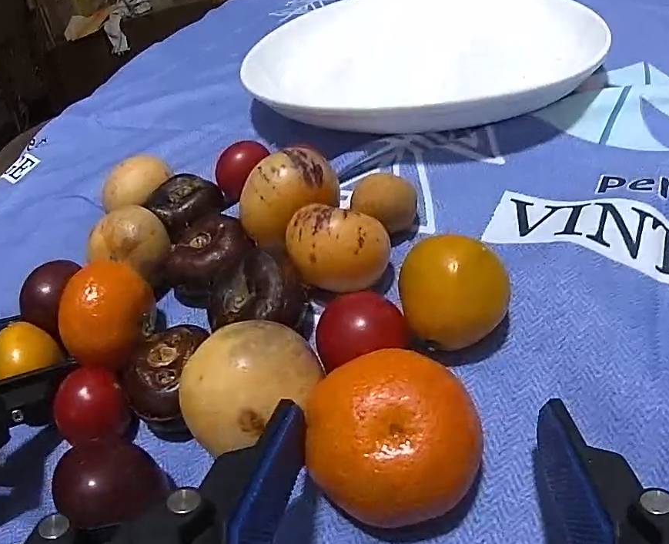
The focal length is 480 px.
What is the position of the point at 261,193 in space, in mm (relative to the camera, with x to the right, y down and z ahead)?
(-30, -32, 189)

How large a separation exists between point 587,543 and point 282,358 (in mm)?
92

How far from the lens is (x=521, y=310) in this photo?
0.526 ft

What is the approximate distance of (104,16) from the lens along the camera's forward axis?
1358mm

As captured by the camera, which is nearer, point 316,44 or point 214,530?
point 214,530

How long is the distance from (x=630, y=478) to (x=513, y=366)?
0.256 ft

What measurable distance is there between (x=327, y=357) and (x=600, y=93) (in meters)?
0.228

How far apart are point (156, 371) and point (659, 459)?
0.547 feet

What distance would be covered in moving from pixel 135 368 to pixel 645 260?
0.659 feet

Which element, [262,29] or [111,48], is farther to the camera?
[111,48]

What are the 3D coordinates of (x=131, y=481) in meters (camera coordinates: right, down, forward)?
(-0.063, 0.060, 0.123)

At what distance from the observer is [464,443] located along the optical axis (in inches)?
4.17

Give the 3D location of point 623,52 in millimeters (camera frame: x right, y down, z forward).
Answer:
(224, -183, 302)

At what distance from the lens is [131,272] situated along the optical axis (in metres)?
0.180

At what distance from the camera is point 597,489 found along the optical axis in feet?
0.225

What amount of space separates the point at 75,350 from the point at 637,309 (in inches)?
8.43

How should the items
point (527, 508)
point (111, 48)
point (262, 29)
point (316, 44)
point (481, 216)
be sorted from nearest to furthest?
point (527, 508) < point (481, 216) < point (316, 44) < point (262, 29) < point (111, 48)

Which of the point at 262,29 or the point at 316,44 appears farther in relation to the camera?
the point at 262,29

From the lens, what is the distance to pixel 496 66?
0.963 ft

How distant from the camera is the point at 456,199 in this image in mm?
214

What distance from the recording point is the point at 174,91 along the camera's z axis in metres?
0.406

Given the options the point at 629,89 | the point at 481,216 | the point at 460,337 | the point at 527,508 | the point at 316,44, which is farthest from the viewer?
the point at 316,44

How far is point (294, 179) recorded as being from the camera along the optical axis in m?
0.186
